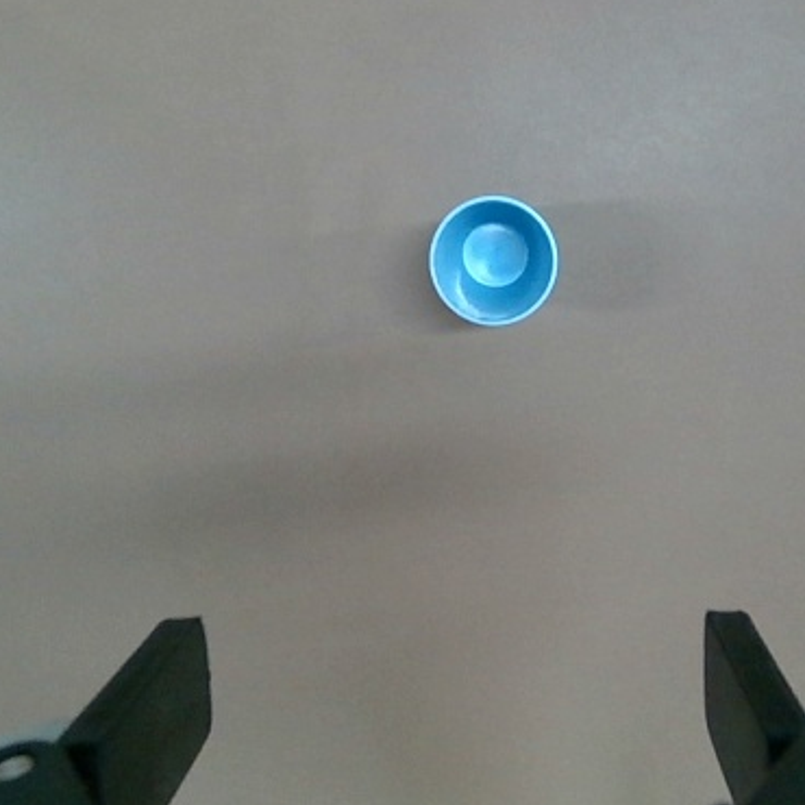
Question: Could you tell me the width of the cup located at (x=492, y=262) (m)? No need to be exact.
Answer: 0.09m

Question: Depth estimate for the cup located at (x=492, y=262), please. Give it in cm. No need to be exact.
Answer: 59cm

